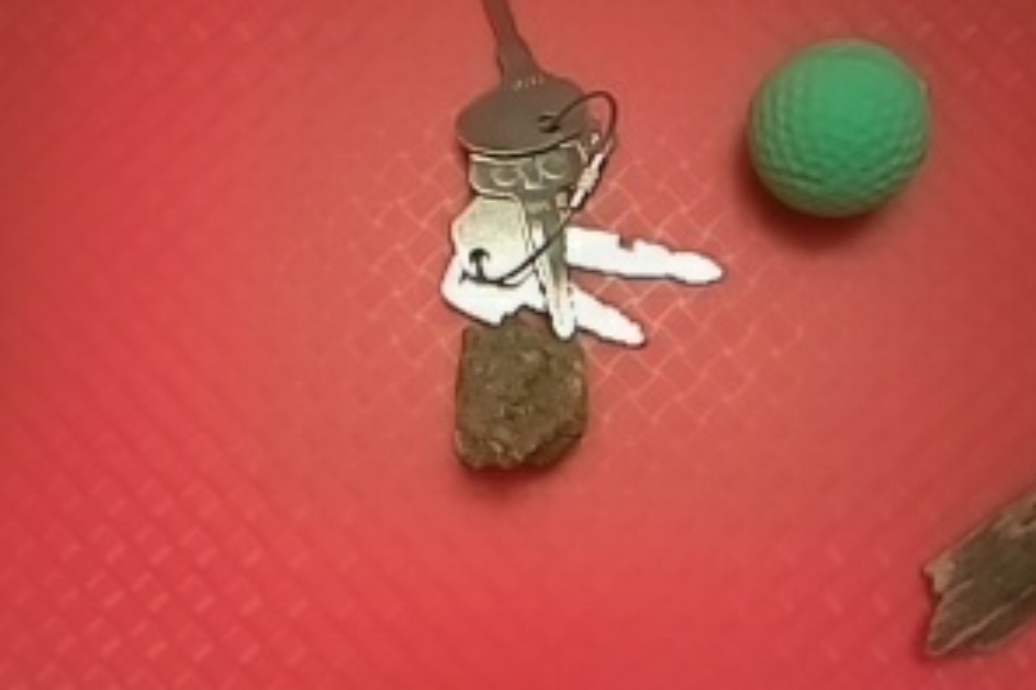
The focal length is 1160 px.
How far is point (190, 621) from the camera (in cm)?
29.6
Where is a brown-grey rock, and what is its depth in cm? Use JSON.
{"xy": [516, 394], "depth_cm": 29.0}
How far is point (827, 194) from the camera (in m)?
0.29
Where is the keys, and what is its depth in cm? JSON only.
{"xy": [547, 215], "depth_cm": 30.1}
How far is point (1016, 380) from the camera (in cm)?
29.8
